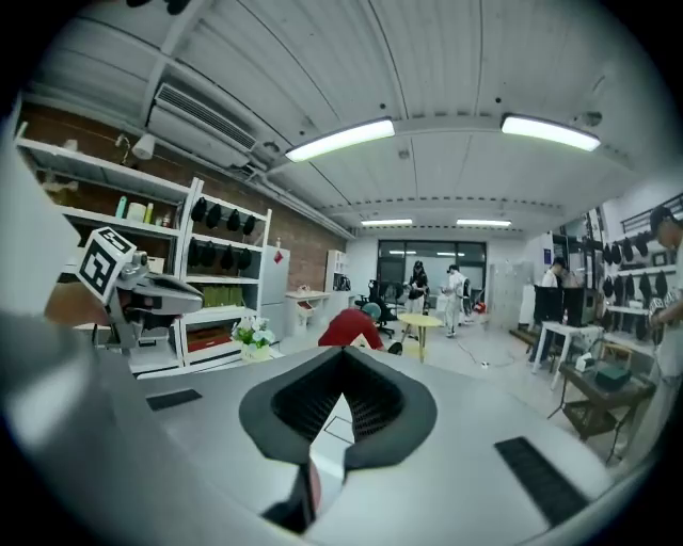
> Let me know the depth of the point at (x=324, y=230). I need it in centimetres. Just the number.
465.5
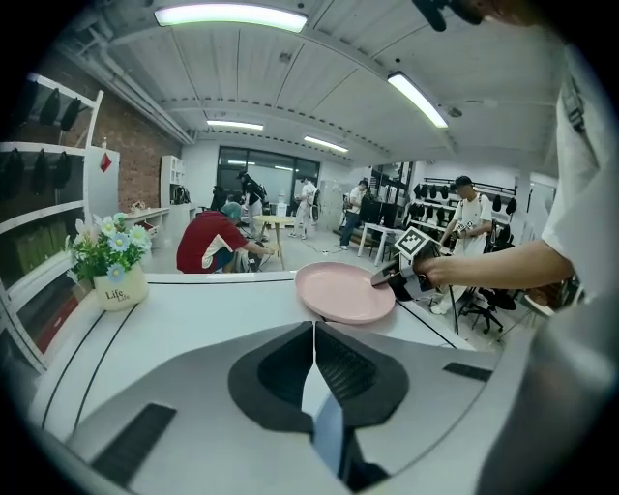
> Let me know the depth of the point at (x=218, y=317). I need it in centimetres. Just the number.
24.0
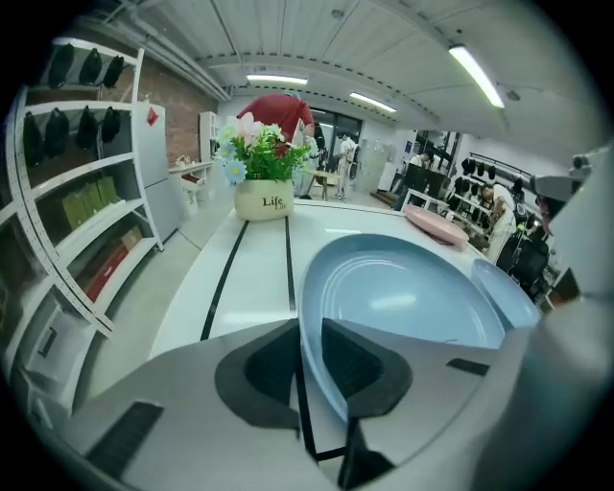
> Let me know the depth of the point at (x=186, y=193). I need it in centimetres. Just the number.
172.8
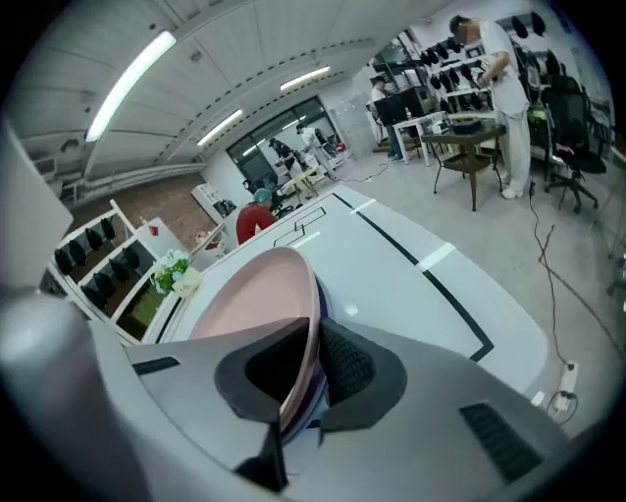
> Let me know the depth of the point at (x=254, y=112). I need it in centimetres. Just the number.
331.3
